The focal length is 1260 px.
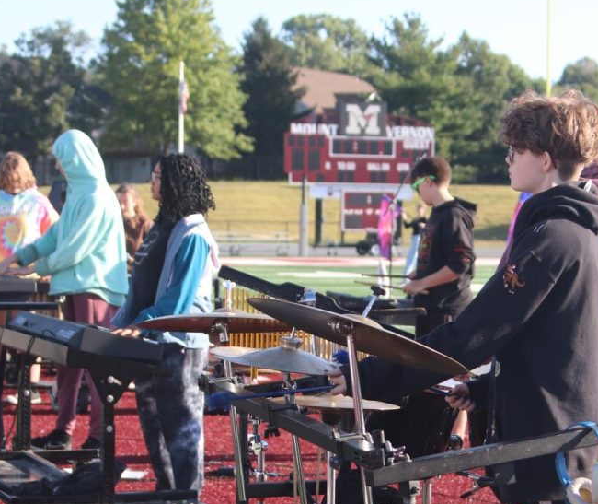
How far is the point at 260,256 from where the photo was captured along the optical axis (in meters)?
44.3

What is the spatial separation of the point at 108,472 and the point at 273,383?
2.20 meters

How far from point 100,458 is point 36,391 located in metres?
4.57

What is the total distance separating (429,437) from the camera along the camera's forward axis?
177 inches

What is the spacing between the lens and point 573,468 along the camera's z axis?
3457mm

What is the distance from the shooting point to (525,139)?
12.3ft

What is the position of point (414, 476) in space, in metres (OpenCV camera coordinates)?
(0.28, 0.55, 3.09)

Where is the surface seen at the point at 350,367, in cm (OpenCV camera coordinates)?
(14, 32, 347)

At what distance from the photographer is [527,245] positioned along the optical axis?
139 inches

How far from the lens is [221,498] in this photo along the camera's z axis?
7495 millimetres

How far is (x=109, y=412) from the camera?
6341 mm

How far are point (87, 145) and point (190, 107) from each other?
70460mm

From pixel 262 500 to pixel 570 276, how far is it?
198 centimetres

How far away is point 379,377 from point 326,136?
134 ft

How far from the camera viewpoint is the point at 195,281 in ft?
20.8

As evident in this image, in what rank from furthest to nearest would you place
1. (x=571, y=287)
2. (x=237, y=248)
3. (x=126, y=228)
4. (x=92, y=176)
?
1. (x=237, y=248)
2. (x=126, y=228)
3. (x=92, y=176)
4. (x=571, y=287)

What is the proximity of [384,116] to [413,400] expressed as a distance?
139 feet

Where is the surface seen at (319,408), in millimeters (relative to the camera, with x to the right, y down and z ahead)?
(62, 474, 3818)

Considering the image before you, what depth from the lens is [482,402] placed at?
421 cm

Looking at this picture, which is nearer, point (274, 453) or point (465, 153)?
point (274, 453)

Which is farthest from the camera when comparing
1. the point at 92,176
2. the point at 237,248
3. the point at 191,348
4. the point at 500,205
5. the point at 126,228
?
the point at 500,205

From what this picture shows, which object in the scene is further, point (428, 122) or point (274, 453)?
point (428, 122)
